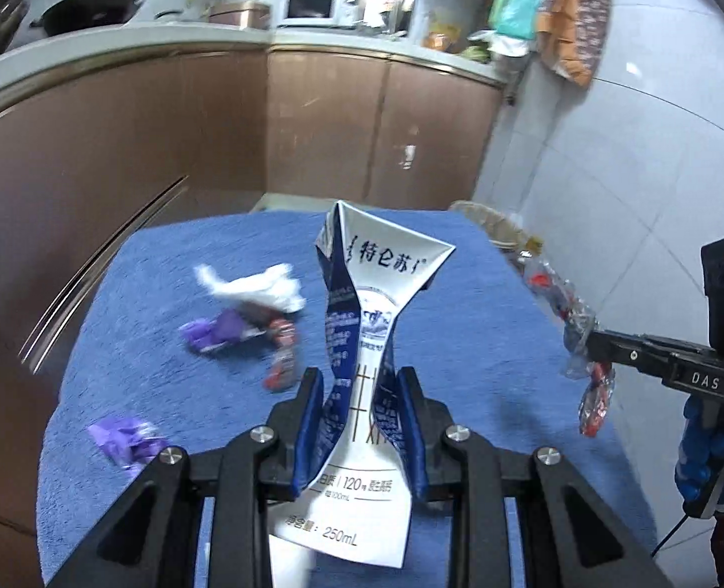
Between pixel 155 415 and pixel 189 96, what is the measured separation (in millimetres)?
680

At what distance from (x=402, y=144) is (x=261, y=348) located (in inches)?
42.25

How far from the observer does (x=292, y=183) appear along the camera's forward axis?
48.54 inches

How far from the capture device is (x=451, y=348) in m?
0.292

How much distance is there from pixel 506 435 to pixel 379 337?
0.671 feet

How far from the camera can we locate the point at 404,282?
0.103 metres

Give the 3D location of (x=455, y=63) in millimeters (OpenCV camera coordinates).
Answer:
(341, -834, 842)

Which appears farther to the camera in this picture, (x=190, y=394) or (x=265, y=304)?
(x=265, y=304)

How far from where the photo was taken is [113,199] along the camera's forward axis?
391mm

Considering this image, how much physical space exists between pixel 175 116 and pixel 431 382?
702 mm

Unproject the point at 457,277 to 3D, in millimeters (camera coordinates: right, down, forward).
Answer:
(122, -22, 378)

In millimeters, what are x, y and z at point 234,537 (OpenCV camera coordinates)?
(-23, 44, 38)

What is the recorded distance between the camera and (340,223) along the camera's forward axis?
10.3cm

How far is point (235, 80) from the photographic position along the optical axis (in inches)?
27.39

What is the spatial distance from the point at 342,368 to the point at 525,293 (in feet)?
1.190

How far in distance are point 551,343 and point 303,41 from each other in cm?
118.7

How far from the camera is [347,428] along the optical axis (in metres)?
0.090

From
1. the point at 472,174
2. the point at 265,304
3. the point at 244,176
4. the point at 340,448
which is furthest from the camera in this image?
the point at 472,174

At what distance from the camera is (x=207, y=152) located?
0.690 metres

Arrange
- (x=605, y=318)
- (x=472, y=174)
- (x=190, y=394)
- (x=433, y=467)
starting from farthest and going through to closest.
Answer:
(x=472, y=174) > (x=605, y=318) > (x=190, y=394) > (x=433, y=467)

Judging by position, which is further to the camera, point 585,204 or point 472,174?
point 472,174

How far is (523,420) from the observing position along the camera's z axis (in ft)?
0.776

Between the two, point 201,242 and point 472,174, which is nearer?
point 201,242
